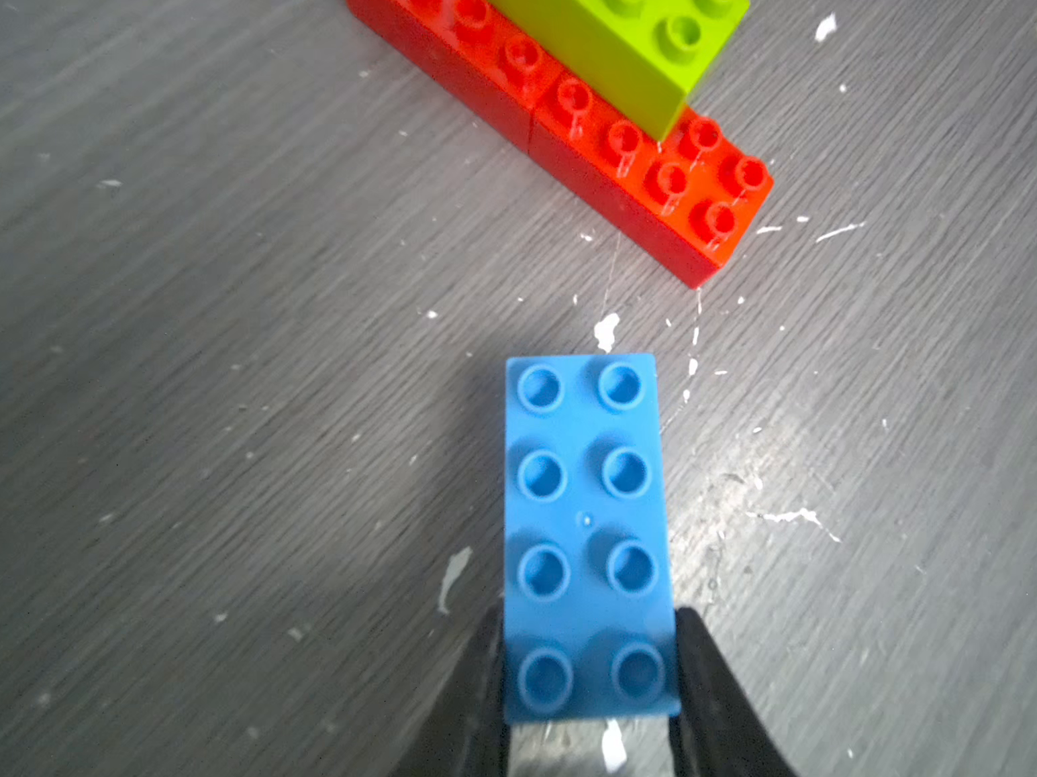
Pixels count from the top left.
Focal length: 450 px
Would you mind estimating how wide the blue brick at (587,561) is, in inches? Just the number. 1.2
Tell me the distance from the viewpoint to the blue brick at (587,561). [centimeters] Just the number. 8.1
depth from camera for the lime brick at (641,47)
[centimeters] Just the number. 10.5
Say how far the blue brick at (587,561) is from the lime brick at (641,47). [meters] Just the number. 0.107
